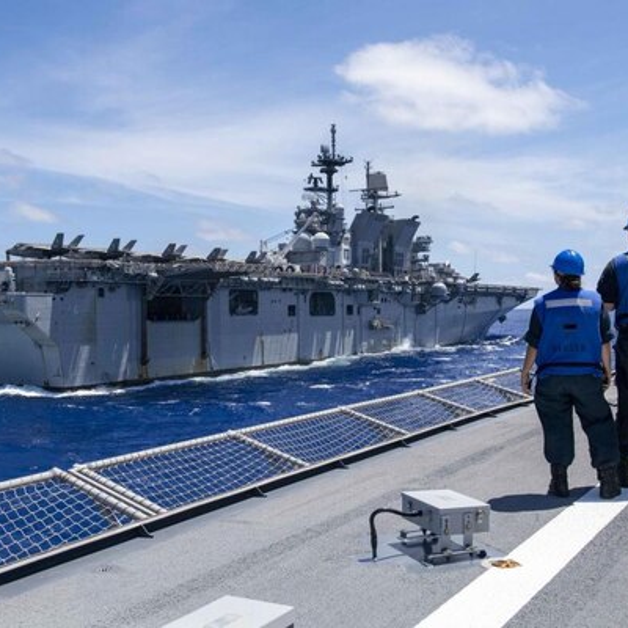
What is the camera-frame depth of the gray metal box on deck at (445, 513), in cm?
340.0
